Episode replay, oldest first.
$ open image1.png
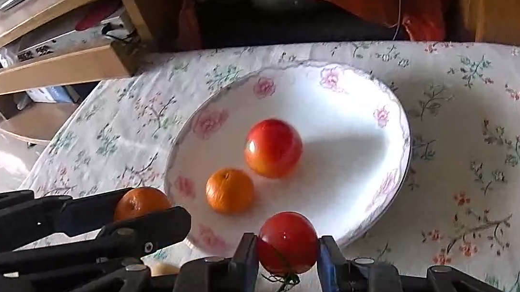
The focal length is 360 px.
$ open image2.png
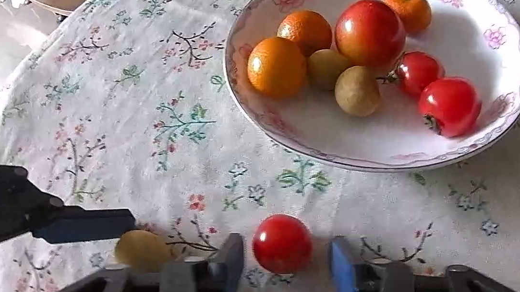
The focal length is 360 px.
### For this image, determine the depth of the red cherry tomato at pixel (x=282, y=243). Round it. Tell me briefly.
About 5 in from the camera.

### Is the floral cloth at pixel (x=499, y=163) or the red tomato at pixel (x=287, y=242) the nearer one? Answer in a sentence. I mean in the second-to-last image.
I'd say the red tomato.

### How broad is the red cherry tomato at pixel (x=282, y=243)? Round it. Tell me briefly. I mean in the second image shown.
1 in, roughly.

